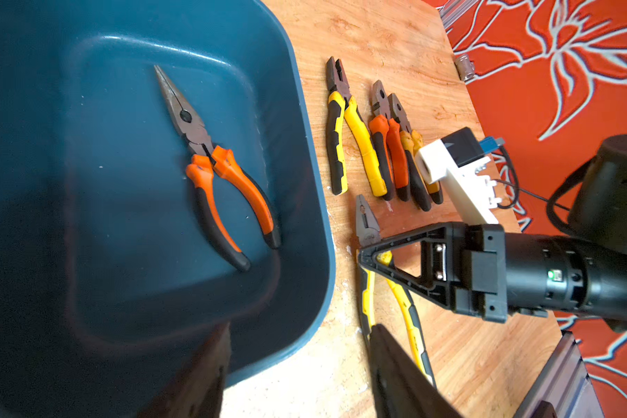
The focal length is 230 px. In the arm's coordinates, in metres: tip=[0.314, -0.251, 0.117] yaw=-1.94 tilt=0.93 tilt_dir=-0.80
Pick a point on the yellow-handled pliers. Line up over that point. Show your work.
Yellow-handled pliers: pixel (368, 230)
Where the gripper would land: (230, 316)
Gap right in the image ≈ 0.125 m
Gap up in the image ≈ 0.072 m
Image right, in the arm's axes = (cos(yaw), sin(yaw)) = (cos(-1.94), sin(-1.94)) = (-0.361, -0.933)
Image up, in the arm's axes = (-sin(yaw), cos(yaw)) = (0.933, -0.361)
Move = gap right × image right + gap up × image up = 0.125 × (-0.361, -0.933) + 0.072 × (0.933, -0.361) = (0.022, -0.143) m
New position = tip + move = (0.314, -0.251) + (0.022, -0.143) = (0.336, -0.394) m
Distance to move = √(0.022² + (-0.143)²) = 0.145 m
Lined up before the move (within 0.02 m)? 0.145 ≥ 0.02, so no
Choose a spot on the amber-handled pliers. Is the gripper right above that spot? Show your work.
Amber-handled pliers: pixel (212, 159)
Where the gripper would land: (230, 316)
Gap right in the image ≈ -0.030 m
Gap up in the image ≈ 0.110 m
Image right, in the arm's axes = (cos(yaw), sin(yaw)) = (cos(-1.94), sin(-1.94)) = (-0.361, -0.933)
Image up, in the arm's axes = (-sin(yaw), cos(yaw)) = (0.933, -0.361)
Move = gap right × image right + gap up × image up = -0.030 × (-0.361, -0.933) + 0.110 × (0.933, -0.361) = (0.113, -0.012) m
New position = tip + move = (0.314, -0.251) + (0.113, -0.012) = (0.427, -0.263) m
Distance to move = √(0.113² + (-0.012)²) = 0.114 m
Lined up (within 0.02 m)? 0.114 ≥ 0.02, so no
